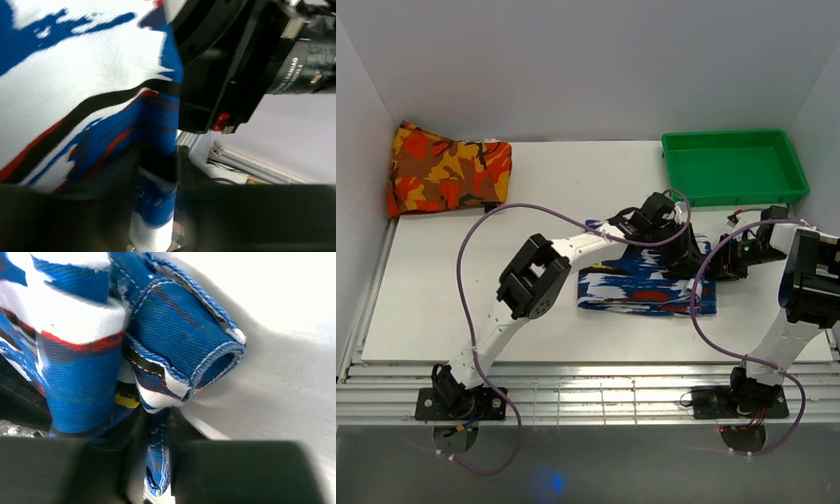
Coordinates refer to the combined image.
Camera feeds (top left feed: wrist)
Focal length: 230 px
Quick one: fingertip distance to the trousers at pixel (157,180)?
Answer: 1.0 inches
